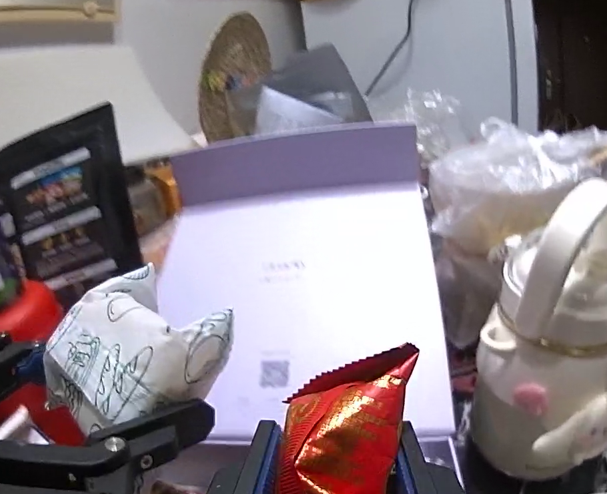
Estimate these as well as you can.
Q1. Tell me how far it is between point (587, 391) and point (97, 61). (in millimetres) Reply in plain English.
A1. Estimated: 679 mm.

Q2. What's the distance to point (587, 391) from the camera position? (in millimetres) Reply in plain English.
A2. 171 mm, roughly.

Q3. What is the direct line distance between point (169, 354) and point (432, 246)? (in millimetres) Reply in plain English.
A3. It comes to 242 mm.

Q4. Pick the farther one: point (427, 56) or point (432, 246). Reply in plain English.
A4. Point (427, 56) is further away.

Q5. Do you think point (97, 61) or point (169, 354) is closer to the camera? Reply in plain English.
A5. It's point (169, 354).

Q6. quick q: point (291, 475) under 130 mm from the cam? (yes/no)
A6. Yes

